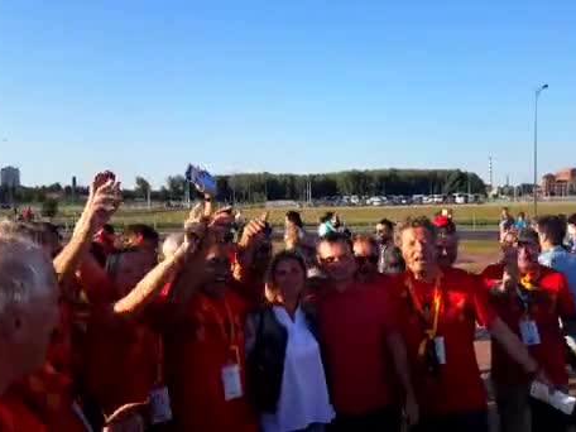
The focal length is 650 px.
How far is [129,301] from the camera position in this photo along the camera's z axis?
2.91 metres

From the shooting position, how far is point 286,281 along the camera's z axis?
3610 mm

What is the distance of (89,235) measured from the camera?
2.87 m

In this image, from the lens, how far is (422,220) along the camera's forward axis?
3931 millimetres

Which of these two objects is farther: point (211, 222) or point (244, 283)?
point (244, 283)

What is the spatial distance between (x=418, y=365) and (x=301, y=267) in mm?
914

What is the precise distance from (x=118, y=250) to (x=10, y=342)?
240 cm

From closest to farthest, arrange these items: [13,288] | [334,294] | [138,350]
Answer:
[13,288] → [138,350] → [334,294]

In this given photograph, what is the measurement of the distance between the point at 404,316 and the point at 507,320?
1135mm

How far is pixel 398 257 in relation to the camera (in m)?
6.14

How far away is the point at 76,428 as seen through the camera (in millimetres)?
2129

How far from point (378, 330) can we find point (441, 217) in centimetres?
200

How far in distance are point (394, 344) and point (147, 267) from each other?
4.91ft

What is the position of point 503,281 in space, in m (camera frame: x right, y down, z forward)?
(1.47, 0.45, 4.37)

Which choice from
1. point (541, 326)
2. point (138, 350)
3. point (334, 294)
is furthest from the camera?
point (541, 326)

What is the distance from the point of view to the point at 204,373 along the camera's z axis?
3.18 meters

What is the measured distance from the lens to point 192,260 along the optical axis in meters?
3.13

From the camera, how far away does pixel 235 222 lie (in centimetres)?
405

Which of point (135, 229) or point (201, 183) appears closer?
point (201, 183)

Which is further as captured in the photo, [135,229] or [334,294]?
[135,229]

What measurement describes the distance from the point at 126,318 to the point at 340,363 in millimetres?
1310

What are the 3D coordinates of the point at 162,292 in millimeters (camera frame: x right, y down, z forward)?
(-617, 376, 3235)

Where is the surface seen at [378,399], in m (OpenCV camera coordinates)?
(0.52, 1.05, 3.68)
